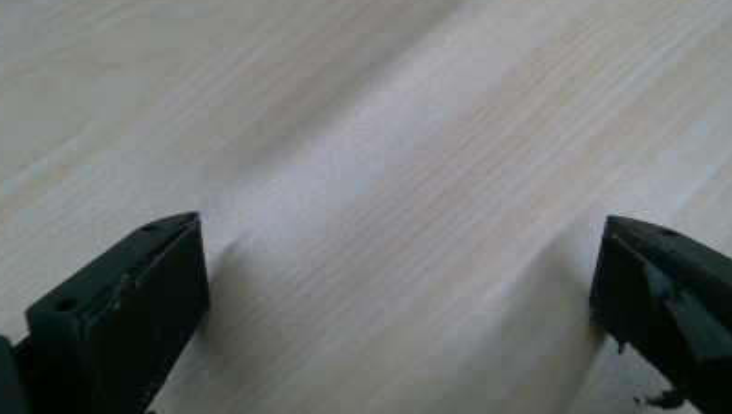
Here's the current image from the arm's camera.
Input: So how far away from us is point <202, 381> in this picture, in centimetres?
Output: 9.2 centimetres
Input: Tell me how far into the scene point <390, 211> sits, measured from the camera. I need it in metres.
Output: 0.105 metres
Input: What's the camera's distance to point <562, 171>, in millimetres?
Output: 109 millimetres
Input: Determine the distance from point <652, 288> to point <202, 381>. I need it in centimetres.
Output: 9.4 centimetres
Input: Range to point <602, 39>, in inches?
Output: 4.8 inches
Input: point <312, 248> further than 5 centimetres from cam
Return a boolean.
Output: true
